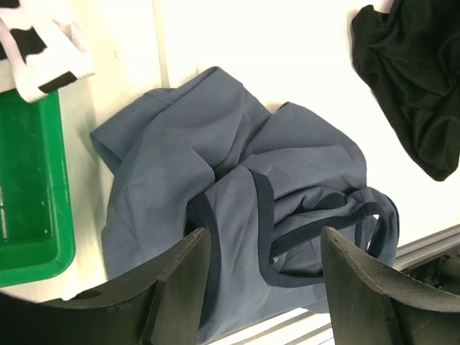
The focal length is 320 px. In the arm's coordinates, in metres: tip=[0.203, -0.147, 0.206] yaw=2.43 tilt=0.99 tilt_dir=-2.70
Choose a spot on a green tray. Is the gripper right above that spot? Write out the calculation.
Green tray: at (36, 226)
Where the gripper would land: (190, 219)
Offset right in the picture ≈ -0.106 m
Offset up in the picture ≈ -0.007 m
Picture right, in the arm's axes = (cos(yaw), sin(yaw)) = (cos(2.43), sin(2.43)) = (-0.757, 0.653)
Picture up, in the arm's axes = (-sin(yaw), cos(yaw)) = (-0.653, -0.757)
Move = offset right × picture right + offset up × picture up = -0.106 × (-0.757, 0.653) + (-0.007) × (-0.653, -0.757) = (0.085, -0.064) m
Goal = tip + move = (0.203, -0.147) + (0.085, -0.064) = (0.288, -0.211) m
Distance to move = √(0.085² + (-0.064)²) = 0.106 m
Lined up (within 0.02 m)? 0.106 ≥ 0.02, so no
